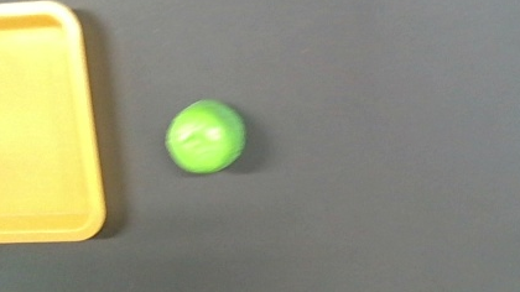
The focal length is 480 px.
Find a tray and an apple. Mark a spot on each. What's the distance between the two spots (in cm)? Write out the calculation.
Tray: pixel (91, 131), depth ≈ 51.9 cm
Apple: pixel (206, 136), depth ≈ 47.3 cm
Gap across the image ≈ 13.5 cm
Depth gap = 51.9 − 47.3 = 4.6 cm
Straight-line distance = √(gap across the image² + depth gap²) = √(13.5² + 4.6²) = 14.3 cm
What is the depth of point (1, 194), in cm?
56.8
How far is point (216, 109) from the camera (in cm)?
49.5
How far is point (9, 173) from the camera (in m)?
0.563
